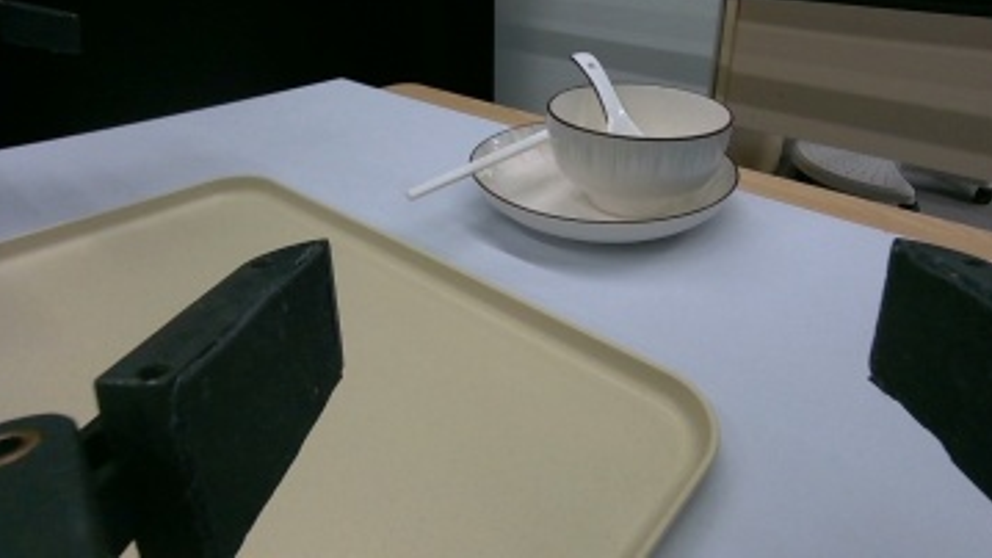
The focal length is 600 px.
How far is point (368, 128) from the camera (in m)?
0.560
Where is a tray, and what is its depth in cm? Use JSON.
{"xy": [509, 440], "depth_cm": 22.8}
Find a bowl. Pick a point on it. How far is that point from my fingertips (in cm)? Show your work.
Where the fingertips would meet: pixel (601, 272), depth: about 11.2 cm
Bowl: pixel (634, 172), depth: about 33.9 cm
Forward = object depth - fingertip depth = 33.9 - 11.2 = 22.7 cm
Right of the fingertips: about 3.7 cm
Down from the fingertips: about -4.0 cm
Distance = sqrt(forward^2 + right^2 + down^2) = sqrt(22.7^2 + 3.7^2 + (-4.0)^2) = 23.3 cm
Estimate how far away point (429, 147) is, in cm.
51.8
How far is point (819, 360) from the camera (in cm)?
27.4
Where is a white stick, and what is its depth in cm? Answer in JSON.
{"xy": [531, 139], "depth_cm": 43.4}
